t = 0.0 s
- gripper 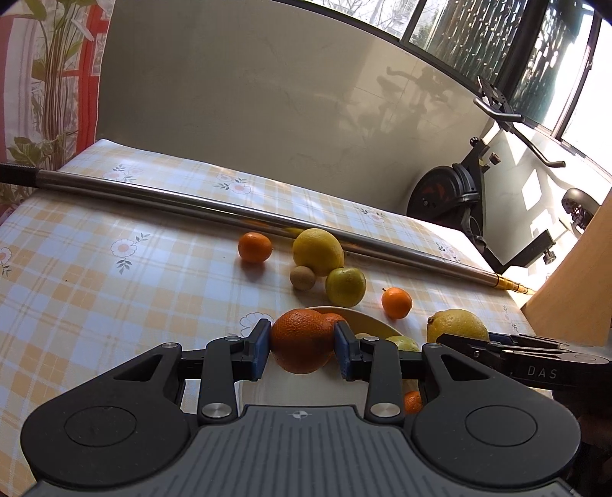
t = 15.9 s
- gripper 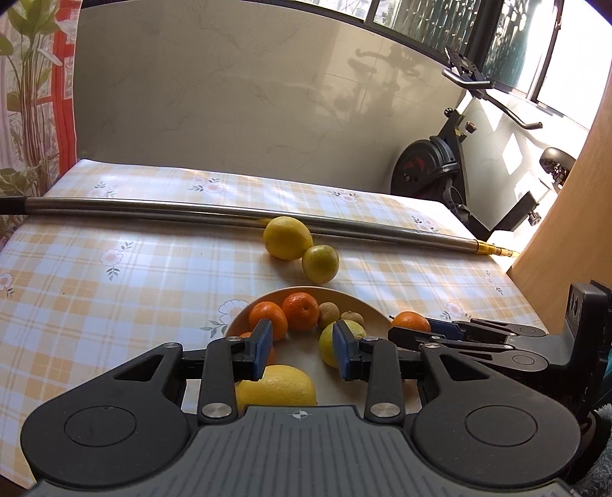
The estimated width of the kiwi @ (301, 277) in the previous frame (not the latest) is 30 mm.
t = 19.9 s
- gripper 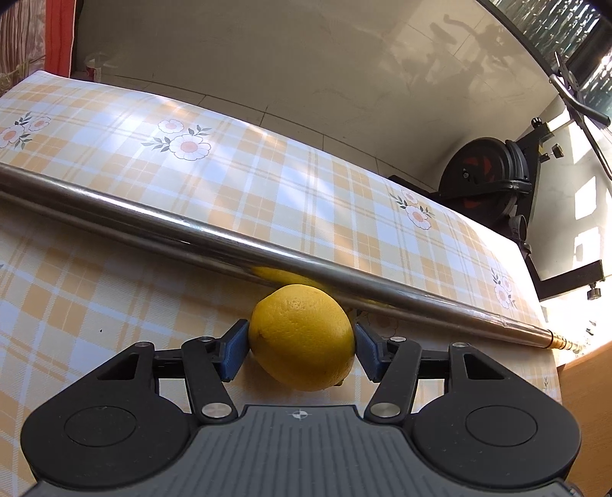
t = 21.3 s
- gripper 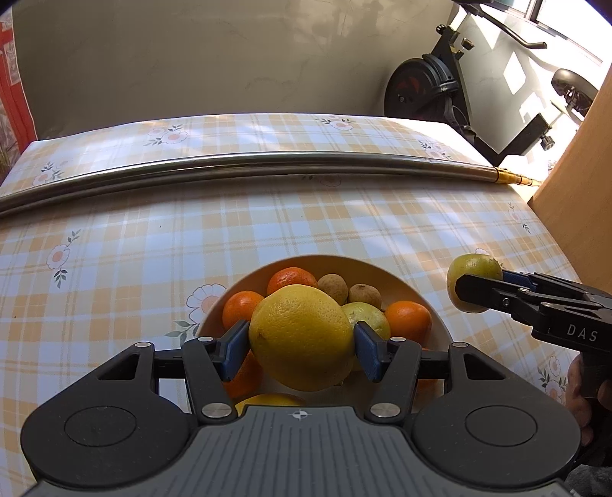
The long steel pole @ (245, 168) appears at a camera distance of 301 mm.
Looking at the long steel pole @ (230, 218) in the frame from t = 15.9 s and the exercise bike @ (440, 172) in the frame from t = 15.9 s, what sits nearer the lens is the long steel pole.
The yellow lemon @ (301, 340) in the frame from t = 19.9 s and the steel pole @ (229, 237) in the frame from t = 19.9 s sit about 80 mm from each other.
